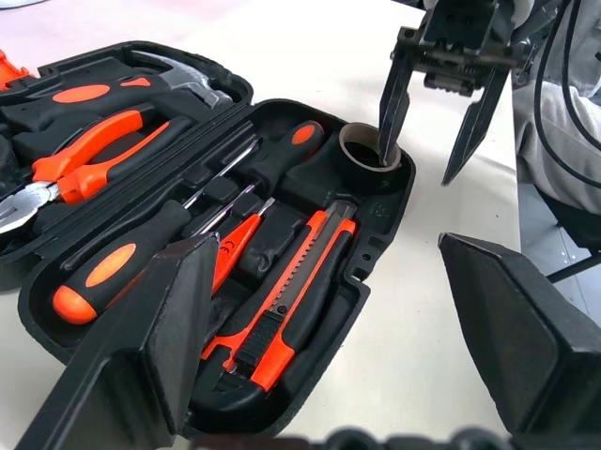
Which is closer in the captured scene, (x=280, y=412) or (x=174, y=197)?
(x=280, y=412)

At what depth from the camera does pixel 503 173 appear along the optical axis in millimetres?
345

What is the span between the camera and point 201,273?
0.296 ft

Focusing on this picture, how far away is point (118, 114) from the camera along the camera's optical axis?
10.12 inches

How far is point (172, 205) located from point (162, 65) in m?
0.17

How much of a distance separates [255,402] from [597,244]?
962mm

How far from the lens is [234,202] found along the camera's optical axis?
0.23 meters

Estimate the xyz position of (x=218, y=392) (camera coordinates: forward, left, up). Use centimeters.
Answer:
(15.8, 3.5, -7.1)

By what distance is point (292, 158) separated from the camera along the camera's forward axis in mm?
268

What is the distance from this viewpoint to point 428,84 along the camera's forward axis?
257mm

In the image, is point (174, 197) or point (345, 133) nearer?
point (174, 197)

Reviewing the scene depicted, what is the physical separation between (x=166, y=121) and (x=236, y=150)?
2.34 inches

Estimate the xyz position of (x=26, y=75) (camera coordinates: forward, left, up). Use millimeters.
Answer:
(271, 200, 111)

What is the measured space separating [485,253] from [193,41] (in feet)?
1.40

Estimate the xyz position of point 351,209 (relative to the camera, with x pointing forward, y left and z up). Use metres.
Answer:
(0.250, -0.035, 0.011)

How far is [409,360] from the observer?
0.659 feet

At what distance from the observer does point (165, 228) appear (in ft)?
0.68

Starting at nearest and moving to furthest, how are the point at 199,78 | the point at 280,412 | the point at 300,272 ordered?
the point at 280,412
the point at 300,272
the point at 199,78

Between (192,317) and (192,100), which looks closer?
(192,317)

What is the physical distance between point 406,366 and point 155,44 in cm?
33.7

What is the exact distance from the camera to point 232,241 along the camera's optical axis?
21.2cm

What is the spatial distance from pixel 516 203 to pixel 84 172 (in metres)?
0.33

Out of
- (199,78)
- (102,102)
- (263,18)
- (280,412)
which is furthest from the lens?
(263,18)
